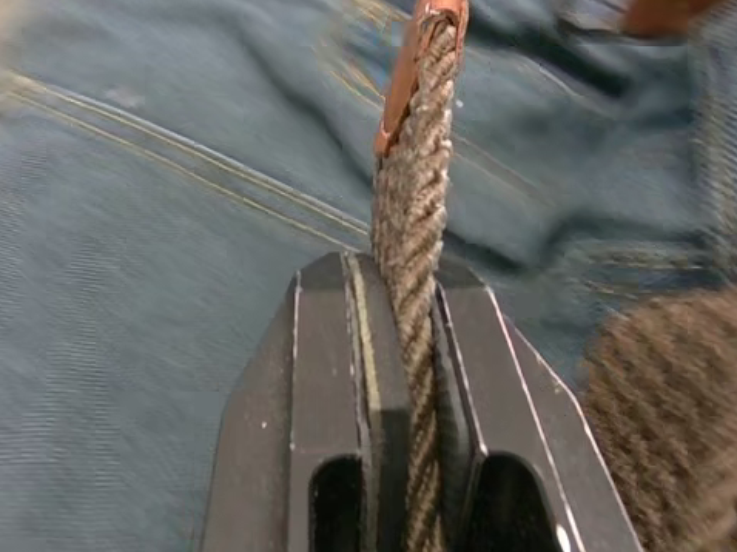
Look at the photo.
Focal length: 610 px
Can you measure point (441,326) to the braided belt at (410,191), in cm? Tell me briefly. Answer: The estimated distance from the braided belt at (410,191) to point (441,326) is 1.7 centimetres.
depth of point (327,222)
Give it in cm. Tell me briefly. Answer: Point (327,222) has a depth from the camera of 16.4 centimetres.
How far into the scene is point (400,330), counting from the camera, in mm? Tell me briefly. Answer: In camera coordinates, point (400,330) has a depth of 70 millimetres.
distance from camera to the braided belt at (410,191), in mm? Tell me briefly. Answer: Relative to the camera, the braided belt at (410,191) sits at a depth of 75 millimetres.
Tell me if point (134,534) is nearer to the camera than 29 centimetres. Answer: yes
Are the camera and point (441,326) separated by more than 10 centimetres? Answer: no
